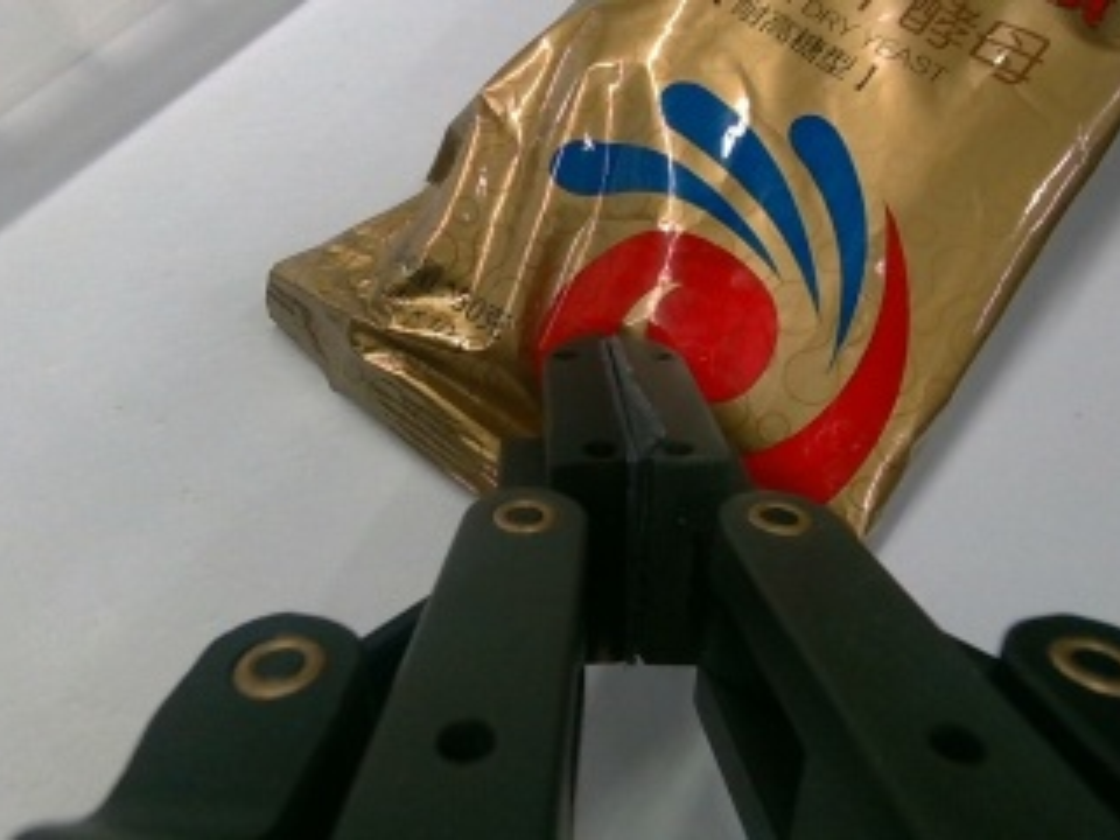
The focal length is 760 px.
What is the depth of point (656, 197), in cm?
10.2
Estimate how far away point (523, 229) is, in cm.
10.5
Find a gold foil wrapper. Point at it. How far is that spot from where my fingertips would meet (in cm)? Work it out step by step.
Where the fingertips would meet: pixel (624, 434), depth ≈ 11.2 cm
Gold foil wrapper: pixel (750, 180), depth ≈ 10.2 cm
Ahead = object depth - fingertip depth = 10.2 - 11.2 = -1.0 cm
Right of the fingertips ≈ 1.6 cm
Down from the fingertips ≈ -3.4 cm
Distance = √(ahead² + right² + down²) = √((-1.0)² + 1.6² + (-3.4)²) = 3.9 cm
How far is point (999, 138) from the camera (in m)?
0.106
